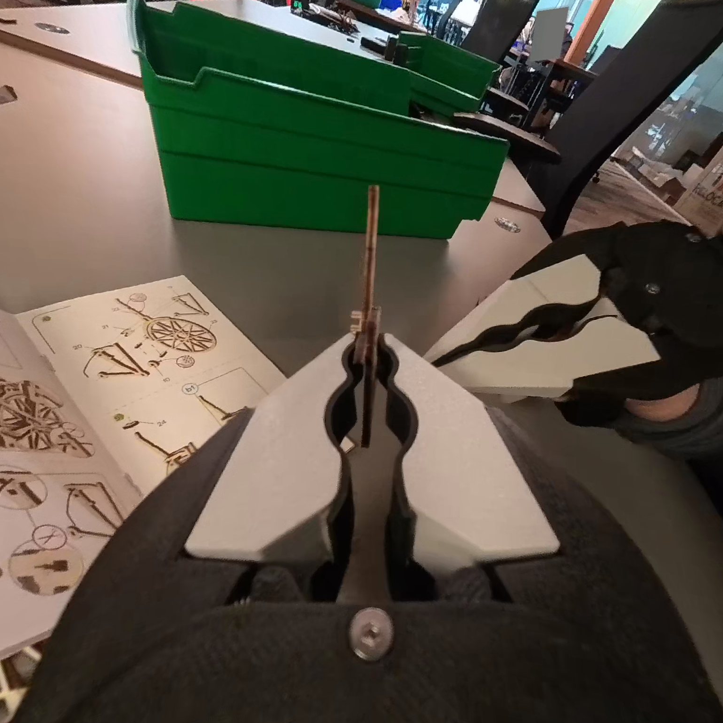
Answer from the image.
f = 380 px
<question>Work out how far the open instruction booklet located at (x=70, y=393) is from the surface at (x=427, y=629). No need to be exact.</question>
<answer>approx. 19 cm</answer>
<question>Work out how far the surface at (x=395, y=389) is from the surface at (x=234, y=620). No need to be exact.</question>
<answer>approx. 6 cm</answer>
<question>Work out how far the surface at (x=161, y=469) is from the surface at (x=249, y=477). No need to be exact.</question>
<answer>approx. 11 cm</answer>
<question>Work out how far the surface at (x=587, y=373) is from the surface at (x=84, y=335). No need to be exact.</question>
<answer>approx. 24 cm</answer>
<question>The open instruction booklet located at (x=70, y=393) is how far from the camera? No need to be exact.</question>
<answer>approx. 18 cm</answer>
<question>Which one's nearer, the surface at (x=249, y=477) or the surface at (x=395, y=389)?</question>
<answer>the surface at (x=249, y=477)</answer>
